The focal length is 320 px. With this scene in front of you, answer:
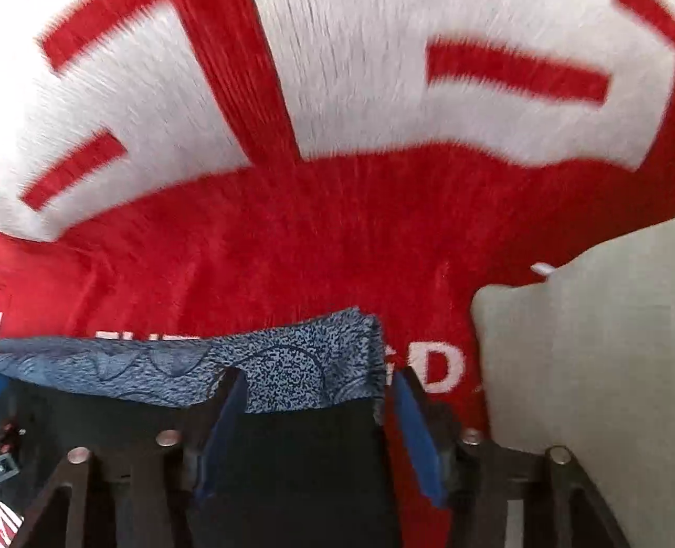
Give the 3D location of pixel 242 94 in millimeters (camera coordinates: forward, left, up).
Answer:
(96, 32, 63)

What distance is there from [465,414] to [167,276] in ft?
0.626

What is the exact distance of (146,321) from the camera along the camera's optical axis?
17.9 centimetres

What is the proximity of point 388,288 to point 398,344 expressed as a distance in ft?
0.095

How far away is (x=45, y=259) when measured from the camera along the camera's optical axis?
7.62 inches

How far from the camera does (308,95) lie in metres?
0.100

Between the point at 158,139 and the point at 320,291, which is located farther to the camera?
the point at 320,291

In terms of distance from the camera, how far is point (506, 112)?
9.9 cm

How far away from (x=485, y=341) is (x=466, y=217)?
6.1cm

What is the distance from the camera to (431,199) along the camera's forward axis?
14.4 centimetres

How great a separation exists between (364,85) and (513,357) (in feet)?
0.425

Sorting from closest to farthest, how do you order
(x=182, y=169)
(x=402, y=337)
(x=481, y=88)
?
(x=481, y=88)
(x=182, y=169)
(x=402, y=337)

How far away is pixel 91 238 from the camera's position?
0.554 ft

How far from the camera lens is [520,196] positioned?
13.1 cm

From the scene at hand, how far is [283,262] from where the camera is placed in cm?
17.4

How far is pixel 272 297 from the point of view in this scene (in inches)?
6.76

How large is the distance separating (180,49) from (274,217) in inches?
3.85

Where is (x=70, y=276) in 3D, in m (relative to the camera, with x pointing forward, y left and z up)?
(0.201, 0.221, 0.002)

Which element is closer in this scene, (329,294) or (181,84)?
(181,84)

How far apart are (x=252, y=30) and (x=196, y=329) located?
155 millimetres

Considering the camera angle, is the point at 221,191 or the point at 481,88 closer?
the point at 481,88

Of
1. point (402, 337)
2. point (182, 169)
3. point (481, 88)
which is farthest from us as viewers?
point (402, 337)

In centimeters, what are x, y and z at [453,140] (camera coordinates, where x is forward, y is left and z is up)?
(11.6, -4.7, 5.4)
